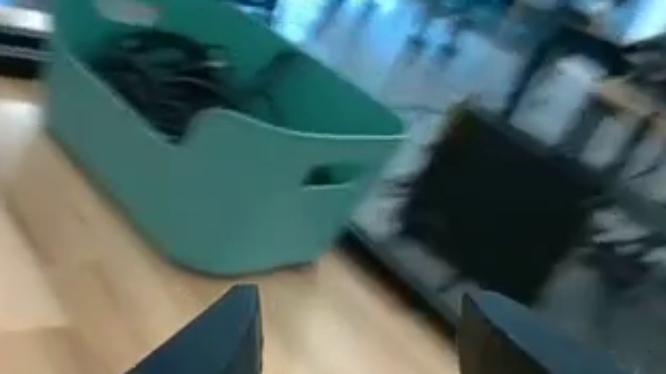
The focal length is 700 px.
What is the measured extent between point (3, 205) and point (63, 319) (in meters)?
0.105

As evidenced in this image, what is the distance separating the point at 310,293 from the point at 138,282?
0.404 ft

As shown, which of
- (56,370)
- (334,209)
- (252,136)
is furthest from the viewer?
(334,209)

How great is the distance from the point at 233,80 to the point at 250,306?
19.70 inches

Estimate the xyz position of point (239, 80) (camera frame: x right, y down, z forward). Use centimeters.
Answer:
(-7.8, -8.8, 57.8)

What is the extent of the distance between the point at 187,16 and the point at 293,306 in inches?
10.65

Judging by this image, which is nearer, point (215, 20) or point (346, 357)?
point (346, 357)

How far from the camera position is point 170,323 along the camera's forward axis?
1.282 feet

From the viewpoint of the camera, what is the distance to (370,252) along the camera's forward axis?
0.563 metres

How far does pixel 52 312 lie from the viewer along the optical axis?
35.8 centimetres

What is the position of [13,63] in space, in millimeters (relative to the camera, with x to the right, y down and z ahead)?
(-267, -103, 574)

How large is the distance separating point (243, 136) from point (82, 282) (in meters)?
0.123

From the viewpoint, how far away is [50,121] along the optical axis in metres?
0.508

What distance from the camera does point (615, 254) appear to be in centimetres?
277.4

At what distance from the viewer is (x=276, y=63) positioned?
0.569 metres

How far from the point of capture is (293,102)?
1.860 feet

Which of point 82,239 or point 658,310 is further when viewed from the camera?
point 658,310

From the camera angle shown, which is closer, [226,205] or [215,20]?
[226,205]

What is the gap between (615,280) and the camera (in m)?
2.783

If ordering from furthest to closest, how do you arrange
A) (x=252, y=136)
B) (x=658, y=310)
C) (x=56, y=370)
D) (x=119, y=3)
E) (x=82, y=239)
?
(x=658, y=310)
(x=119, y=3)
(x=82, y=239)
(x=252, y=136)
(x=56, y=370)

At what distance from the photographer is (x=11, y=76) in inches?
22.56

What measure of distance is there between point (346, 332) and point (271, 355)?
0.069 m

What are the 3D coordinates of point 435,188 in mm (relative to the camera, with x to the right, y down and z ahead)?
(316, 4, 2215)
